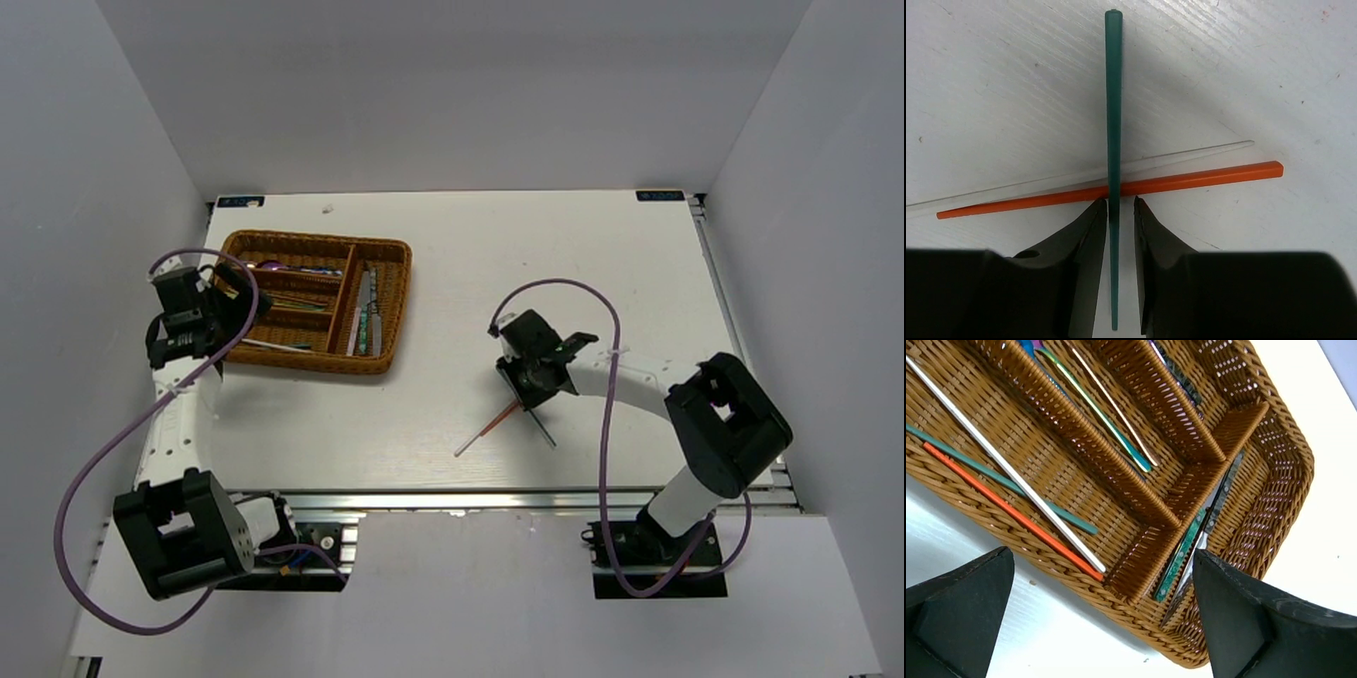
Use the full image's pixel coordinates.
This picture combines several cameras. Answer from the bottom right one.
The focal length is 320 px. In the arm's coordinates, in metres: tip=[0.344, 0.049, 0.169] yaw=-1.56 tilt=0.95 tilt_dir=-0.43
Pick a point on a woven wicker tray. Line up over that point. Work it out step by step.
Woven wicker tray: at (1284, 483)
Where the gripper would land: (1036, 534)
Offset right in the image ≈ 0.318 m
Offset up in the image ≈ 0.049 m
Image right, in the arm's axes = (cos(yaw), sin(yaw)) = (cos(-1.56), sin(-1.56)) = (0.011, -1.000)
Image up, in the arm's axes = (-sin(yaw), cos(yaw)) = (1.000, 0.011)
Move = offset right * image right + offset up * image up = 0.318 * (0.011, -1.000) + 0.049 * (1.000, 0.011) = (0.052, -0.317) m
Target = tip + move = (0.344, 0.049) + (0.052, -0.317) = (0.396, -0.268) m
Length of the move = sqrt(0.052^2 + (-0.317)^2) = 0.321 m
Lined up before moving (within 0.02 m)? 0.321 >= 0.02, so no
